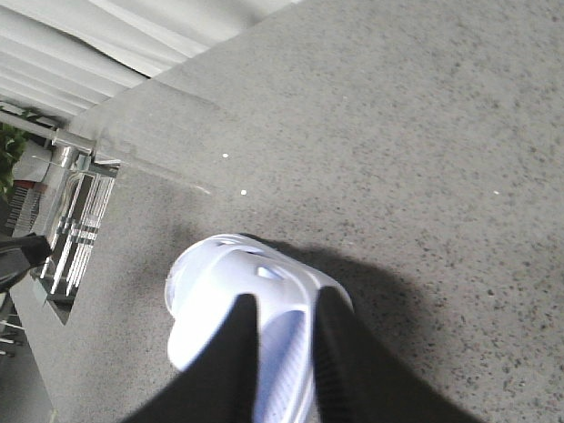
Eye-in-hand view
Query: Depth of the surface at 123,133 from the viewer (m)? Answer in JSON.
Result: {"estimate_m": 0.972}
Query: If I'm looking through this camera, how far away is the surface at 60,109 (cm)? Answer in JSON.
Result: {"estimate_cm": 148.1}
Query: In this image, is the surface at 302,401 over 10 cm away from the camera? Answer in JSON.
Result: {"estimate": true}
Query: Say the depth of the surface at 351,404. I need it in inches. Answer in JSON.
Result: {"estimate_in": 2.6}
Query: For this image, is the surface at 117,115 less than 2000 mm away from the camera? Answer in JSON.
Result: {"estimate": true}
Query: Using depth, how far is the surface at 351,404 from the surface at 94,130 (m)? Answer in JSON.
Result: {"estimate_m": 1.297}
